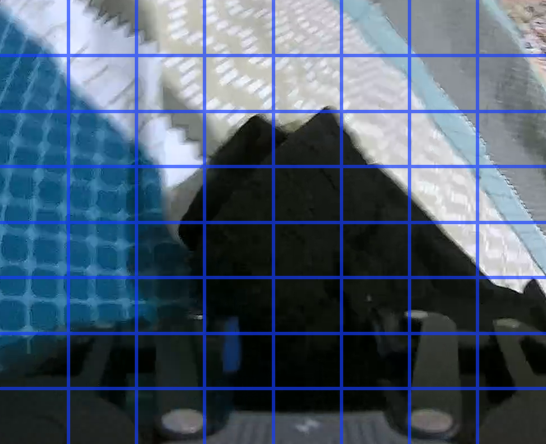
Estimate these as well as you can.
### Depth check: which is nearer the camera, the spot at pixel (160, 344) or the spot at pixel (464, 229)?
spot at pixel (160, 344)

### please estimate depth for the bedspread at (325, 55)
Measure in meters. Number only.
0.361

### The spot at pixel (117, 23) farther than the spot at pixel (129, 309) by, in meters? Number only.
0.048

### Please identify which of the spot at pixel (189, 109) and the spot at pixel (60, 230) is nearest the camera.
spot at pixel (60, 230)

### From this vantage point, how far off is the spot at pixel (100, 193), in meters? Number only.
0.177

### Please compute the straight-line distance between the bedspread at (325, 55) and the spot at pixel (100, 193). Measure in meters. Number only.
0.263

